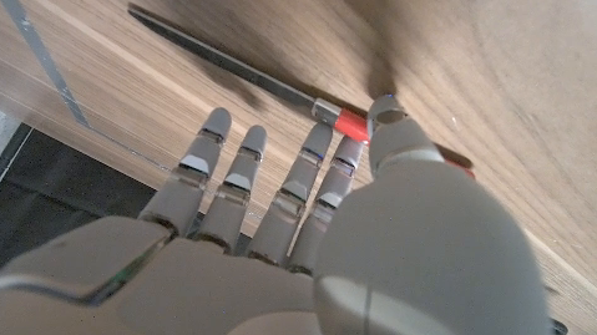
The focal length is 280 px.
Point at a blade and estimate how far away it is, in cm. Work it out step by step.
Pixel: (294, 96)
Opposite edges: (129, 10), (312, 106)
Apparent span = sqrt((312 - 129)^2 + (106 - 10)^2) = 207 px
Physical span ≈ 11.1 cm
Distance from the camera = focal length * physical span / apparent span = 280 * 11.1 / 207 = 15.0 cm
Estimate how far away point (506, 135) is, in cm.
13.0
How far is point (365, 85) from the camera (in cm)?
13.5
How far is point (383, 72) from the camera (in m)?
0.125
